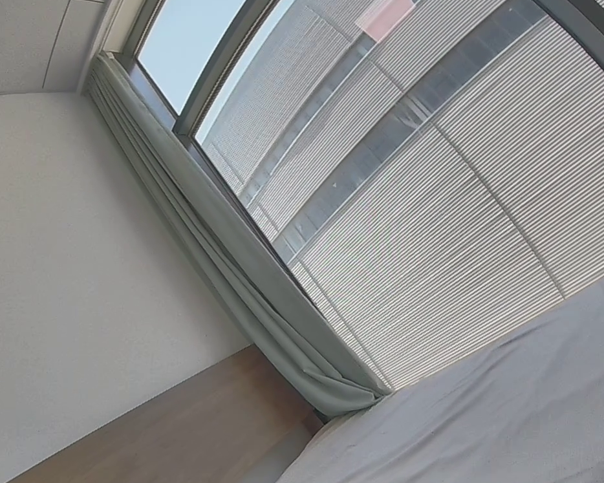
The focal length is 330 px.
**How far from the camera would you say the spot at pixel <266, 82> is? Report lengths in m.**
1.493 m.

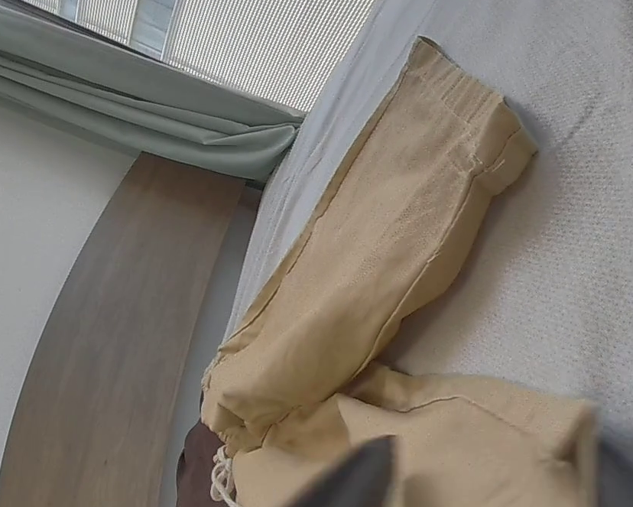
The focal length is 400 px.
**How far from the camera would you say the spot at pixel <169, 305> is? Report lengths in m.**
1.185 m.

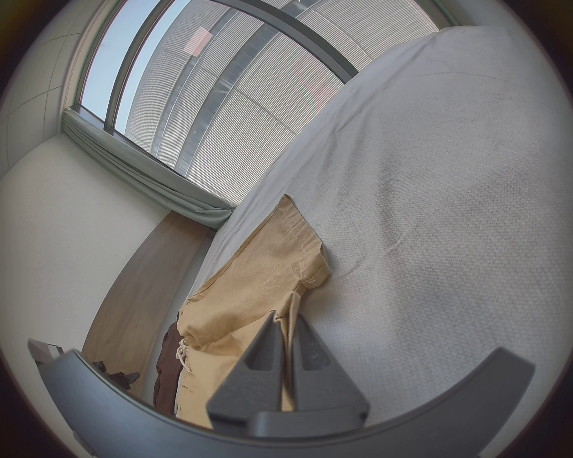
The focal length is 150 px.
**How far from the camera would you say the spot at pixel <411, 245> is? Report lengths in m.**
0.078 m.

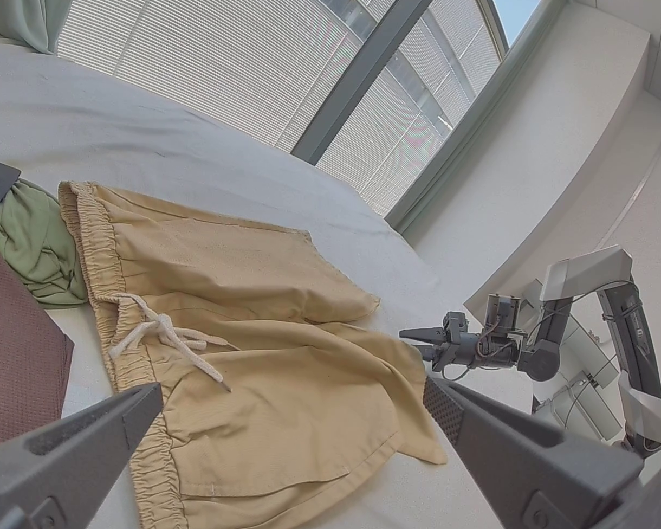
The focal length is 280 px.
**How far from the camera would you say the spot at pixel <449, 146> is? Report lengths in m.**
1.921 m.

